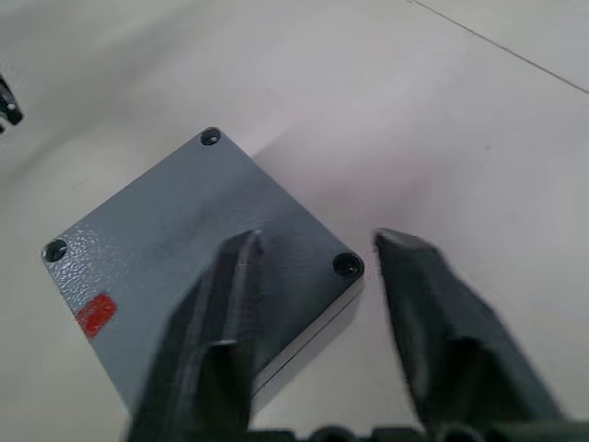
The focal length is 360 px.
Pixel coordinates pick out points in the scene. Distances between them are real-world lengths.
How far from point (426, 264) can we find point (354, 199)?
0.280 ft

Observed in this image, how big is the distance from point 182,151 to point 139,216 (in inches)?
1.13

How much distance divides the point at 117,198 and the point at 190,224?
31 millimetres

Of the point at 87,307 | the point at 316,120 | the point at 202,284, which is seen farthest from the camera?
the point at 316,120

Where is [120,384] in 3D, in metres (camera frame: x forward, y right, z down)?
(0.094, -0.046, 0.044)

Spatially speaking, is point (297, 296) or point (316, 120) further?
point (316, 120)

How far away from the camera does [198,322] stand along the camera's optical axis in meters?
0.066

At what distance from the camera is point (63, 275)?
11.1 cm

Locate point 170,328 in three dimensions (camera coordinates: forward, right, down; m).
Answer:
(0.066, -0.023, 0.020)

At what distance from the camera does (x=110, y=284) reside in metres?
0.108

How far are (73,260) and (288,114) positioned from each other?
0.394ft

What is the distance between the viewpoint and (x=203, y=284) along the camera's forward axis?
0.079m

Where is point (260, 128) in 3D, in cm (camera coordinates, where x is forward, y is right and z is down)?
(18.6, -1.7, -4.7)

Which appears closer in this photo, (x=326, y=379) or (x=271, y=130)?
(x=326, y=379)

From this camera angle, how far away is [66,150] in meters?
0.203

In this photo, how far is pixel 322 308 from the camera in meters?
0.094

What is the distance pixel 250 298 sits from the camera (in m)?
0.075

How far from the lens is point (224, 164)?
0.126 metres

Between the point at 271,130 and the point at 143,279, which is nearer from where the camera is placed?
the point at 143,279

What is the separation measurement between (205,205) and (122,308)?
3.9 centimetres

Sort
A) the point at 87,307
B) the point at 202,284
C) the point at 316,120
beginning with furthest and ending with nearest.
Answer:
the point at 316,120, the point at 87,307, the point at 202,284

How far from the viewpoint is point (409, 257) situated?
0.265ft
